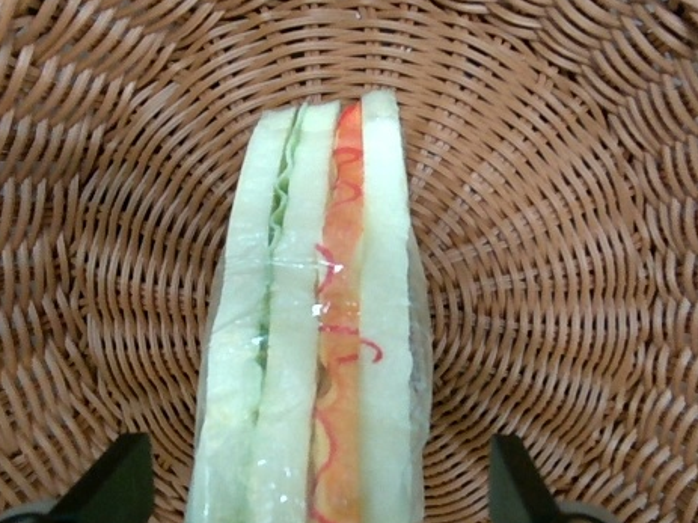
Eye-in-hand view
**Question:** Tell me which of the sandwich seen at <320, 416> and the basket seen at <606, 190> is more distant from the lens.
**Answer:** Looks like the basket.

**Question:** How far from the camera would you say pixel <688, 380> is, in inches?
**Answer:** It's about 7.8 inches away.

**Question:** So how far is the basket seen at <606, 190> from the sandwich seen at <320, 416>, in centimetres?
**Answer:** Estimated: 13.5 centimetres.

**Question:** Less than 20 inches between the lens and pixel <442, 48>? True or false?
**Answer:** True

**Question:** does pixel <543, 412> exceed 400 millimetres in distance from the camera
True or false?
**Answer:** False

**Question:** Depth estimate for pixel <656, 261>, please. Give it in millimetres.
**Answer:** Its depth is about 207 millimetres.

